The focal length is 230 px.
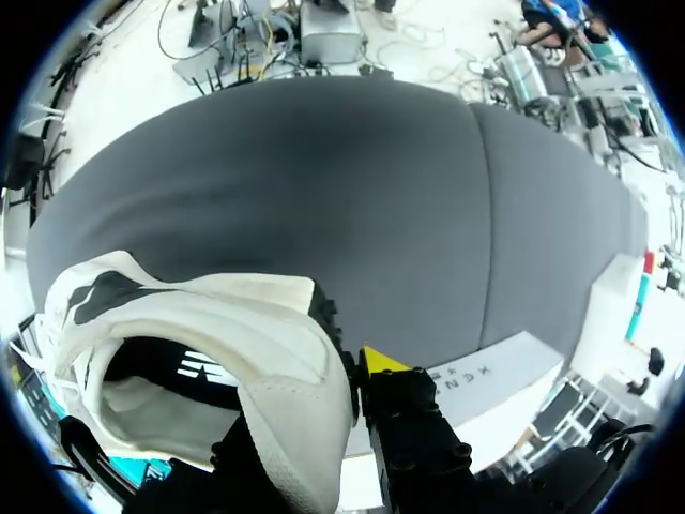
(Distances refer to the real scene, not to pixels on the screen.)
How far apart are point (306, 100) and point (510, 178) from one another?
0.879ft

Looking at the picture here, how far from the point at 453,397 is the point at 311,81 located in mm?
390

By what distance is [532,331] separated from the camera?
11.66 inches

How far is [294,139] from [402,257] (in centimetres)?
16.1

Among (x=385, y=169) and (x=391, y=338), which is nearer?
(x=385, y=169)

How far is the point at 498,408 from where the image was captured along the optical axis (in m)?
0.181

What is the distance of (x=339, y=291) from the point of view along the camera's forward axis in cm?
22.7

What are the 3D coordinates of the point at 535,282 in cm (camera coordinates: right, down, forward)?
(31.1, 3.0, 27.0)

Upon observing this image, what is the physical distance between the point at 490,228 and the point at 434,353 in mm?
177

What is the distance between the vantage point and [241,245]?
204mm

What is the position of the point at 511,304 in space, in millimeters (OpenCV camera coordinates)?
(250, 62, 269)

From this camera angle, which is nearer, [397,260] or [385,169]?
[385,169]

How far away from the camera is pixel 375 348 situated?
9.81 inches

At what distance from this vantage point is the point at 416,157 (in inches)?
8.22

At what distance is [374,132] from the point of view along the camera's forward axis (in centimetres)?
19.8

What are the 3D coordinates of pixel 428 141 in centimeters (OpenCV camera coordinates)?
(9.1, -13.1, 20.6)

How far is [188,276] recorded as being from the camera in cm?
20.1

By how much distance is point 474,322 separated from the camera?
0.263m

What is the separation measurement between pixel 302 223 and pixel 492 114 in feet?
0.958

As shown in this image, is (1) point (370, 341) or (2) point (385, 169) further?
(1) point (370, 341)

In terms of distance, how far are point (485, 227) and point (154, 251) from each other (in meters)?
0.391
